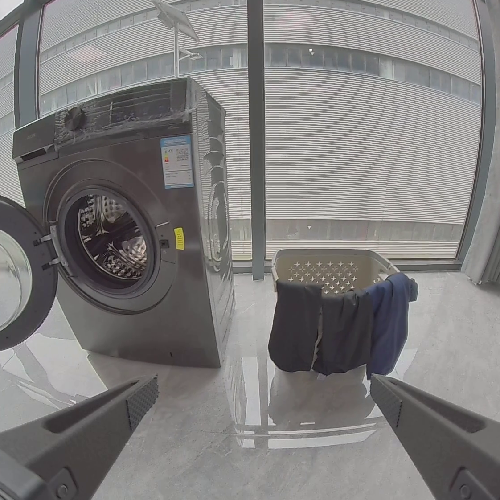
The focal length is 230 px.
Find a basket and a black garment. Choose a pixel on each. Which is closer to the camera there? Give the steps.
Basket: pixel (339, 272), depth: about 82.6 cm
Black garment: pixel (297, 302), depth: about 57.1 cm
Comparison: 57.1 < 82.6
Answer: black garment
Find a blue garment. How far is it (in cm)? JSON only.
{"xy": [392, 295], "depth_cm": 55.1}
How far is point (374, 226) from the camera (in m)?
1.329
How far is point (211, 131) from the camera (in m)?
0.574
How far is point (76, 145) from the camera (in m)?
0.435
